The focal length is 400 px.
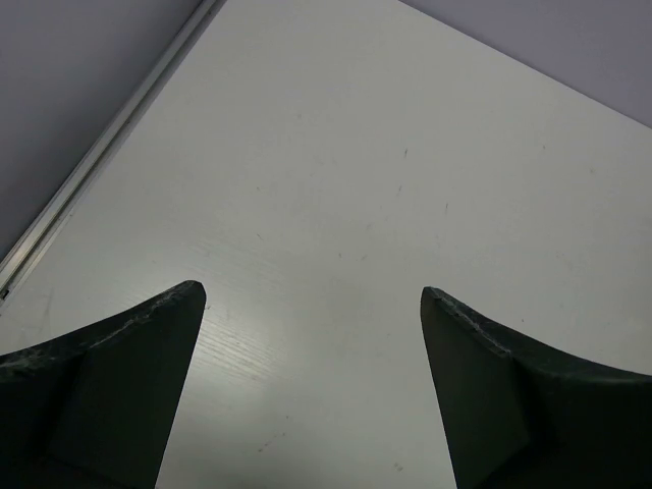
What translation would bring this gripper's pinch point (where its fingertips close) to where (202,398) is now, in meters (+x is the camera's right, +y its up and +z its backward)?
(-0.106, -0.120, -0.211)

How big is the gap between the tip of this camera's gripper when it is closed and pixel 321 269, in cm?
27.9

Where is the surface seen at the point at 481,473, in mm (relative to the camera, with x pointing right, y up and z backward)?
(35, -51, -90)

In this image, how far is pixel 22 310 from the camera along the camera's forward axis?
0.351m

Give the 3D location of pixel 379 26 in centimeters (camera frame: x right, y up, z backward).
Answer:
(7.8, 32.2, -57.8)

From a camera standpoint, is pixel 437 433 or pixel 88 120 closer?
pixel 437 433

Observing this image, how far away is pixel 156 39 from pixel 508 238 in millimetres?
507

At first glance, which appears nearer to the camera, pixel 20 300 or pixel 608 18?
pixel 20 300

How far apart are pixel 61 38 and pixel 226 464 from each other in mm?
411

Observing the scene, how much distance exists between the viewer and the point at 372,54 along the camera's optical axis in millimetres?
555

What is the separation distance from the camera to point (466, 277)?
46.7 cm

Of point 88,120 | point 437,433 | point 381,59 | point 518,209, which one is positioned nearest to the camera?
point 437,433

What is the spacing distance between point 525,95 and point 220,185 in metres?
0.479

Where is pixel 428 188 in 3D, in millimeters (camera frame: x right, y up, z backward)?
(127, 74, -497)

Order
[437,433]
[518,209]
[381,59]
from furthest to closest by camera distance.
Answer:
[381,59] → [518,209] → [437,433]

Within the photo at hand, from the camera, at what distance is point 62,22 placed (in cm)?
35.6

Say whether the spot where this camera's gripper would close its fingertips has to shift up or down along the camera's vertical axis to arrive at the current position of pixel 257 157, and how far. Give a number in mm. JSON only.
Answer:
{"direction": "up", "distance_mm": 120}

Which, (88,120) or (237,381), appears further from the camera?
(88,120)

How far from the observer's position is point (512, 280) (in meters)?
0.481

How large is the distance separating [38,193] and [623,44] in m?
0.778

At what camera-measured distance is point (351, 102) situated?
1.695 ft

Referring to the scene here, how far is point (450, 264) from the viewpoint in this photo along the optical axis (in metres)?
0.468

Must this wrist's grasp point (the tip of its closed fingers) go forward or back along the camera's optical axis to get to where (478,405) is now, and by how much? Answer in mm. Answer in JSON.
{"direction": "back", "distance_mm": 57}

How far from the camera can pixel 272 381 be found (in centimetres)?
37.9

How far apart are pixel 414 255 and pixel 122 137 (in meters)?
0.348

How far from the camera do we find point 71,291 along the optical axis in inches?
14.38

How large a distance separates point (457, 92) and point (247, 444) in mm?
522
